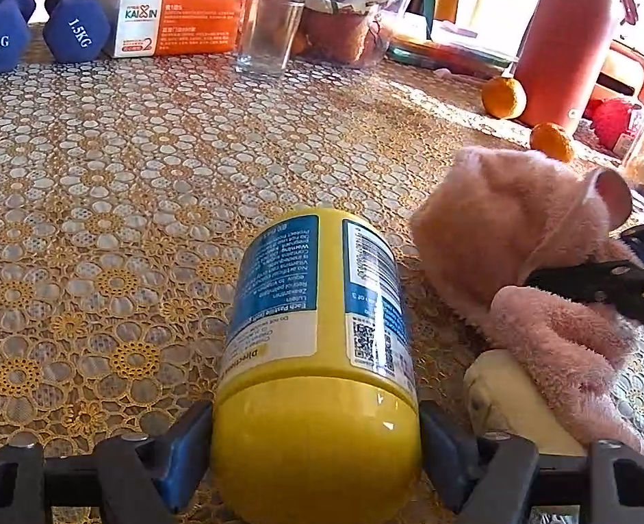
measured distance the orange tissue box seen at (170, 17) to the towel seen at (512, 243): 390 mm
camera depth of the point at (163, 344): 204 mm
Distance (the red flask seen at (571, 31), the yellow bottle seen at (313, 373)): 577 mm
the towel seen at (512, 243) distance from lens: 219 mm
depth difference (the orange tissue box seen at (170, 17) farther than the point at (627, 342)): 261 mm
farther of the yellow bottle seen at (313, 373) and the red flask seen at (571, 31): The red flask
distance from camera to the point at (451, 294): 249 mm
